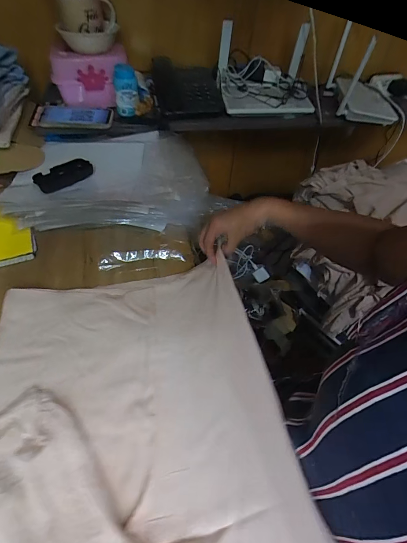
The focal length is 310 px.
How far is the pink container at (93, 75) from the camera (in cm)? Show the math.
Opposite edges: (50, 62), (127, 62)
True size ≈ 17.8 cm
Apparent size = 127 - 50 = 77 px
Distance = focal length * true size / apparent size = 310 * 17.8 / 77 = 71.7 cm
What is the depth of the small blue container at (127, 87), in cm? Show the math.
Opposite edges: (123, 64), (129, 117)
True size ≈ 12.2 cm
Apparent size = sqrt((129 - 123)^2 + (117 - 64)^2) = 53 px
Distance = focal length * true size / apparent size = 310 * 12.2 / 53 = 71.4 cm
